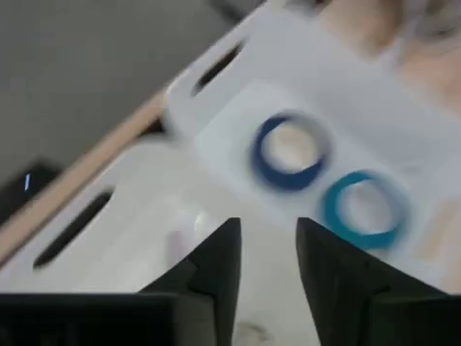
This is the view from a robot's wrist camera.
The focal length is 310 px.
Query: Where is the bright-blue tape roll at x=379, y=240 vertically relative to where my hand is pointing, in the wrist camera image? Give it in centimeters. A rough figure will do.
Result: In the wrist camera image, the vertical offset of the bright-blue tape roll at x=379, y=240 from the gripper's pointing line is 7 cm down.
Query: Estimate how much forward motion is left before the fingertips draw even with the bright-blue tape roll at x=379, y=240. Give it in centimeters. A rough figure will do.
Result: The fingertips would draw even with the bright-blue tape roll at x=379, y=240 after a forward move of 10 cm.
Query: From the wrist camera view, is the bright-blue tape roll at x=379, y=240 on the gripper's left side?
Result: no
